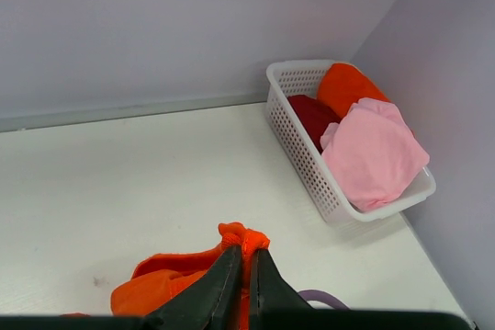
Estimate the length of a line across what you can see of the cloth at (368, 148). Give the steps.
True size ≈ 18.3 cm
Edge pixels: (347, 115), (399, 195)
Size in the image = √((399 - 347)² + (195 - 115)²) = 95 px
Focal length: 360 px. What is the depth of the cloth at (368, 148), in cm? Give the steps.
Depth = focal length × true size / size in the image = 360 × 18.3 / 95 = 69.3 cm
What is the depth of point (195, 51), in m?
0.603
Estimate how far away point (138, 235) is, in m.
0.524
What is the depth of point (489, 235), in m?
0.706
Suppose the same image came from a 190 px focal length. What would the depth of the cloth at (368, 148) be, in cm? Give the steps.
Depth = focal length × true size / size in the image = 190 × 18.3 / 95 = 36.6 cm
